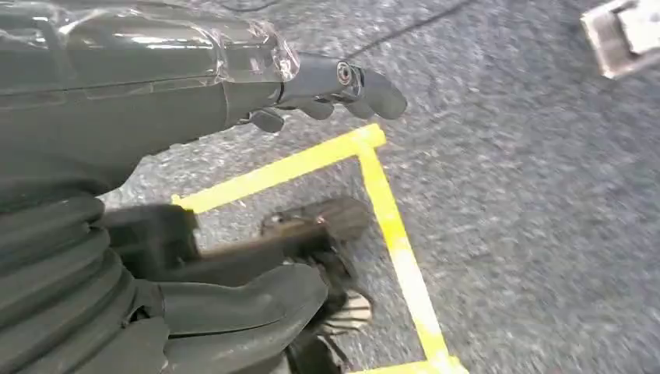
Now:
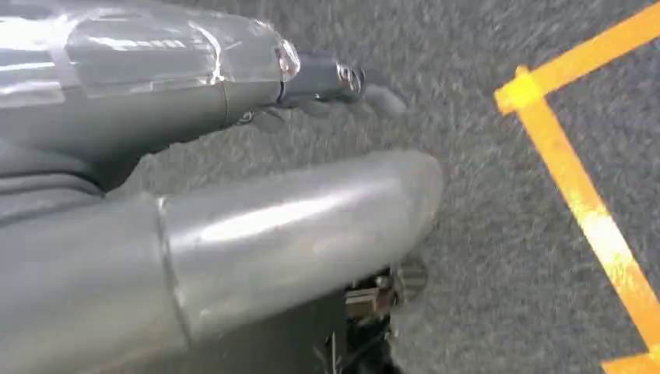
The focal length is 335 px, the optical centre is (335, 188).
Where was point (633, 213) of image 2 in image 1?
[540, 199]
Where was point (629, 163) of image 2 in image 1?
[527, 158]
